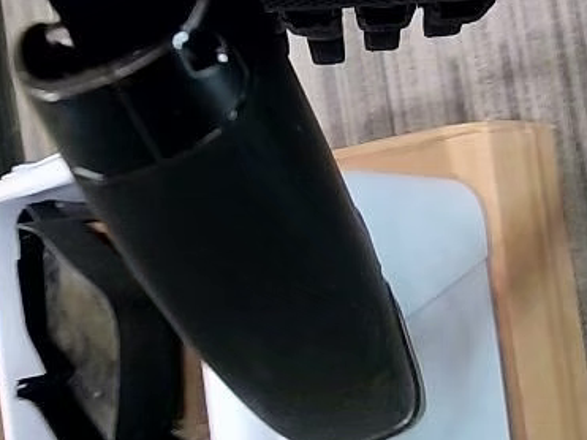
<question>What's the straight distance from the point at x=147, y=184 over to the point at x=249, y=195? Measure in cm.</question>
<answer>1.2 centimetres</answer>
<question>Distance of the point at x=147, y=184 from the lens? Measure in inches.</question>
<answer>2.3 inches</answer>
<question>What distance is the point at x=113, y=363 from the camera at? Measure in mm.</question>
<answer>292 millimetres</answer>
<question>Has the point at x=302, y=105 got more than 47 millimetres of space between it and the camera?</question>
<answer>yes</answer>
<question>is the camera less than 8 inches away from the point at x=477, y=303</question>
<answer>no</answer>
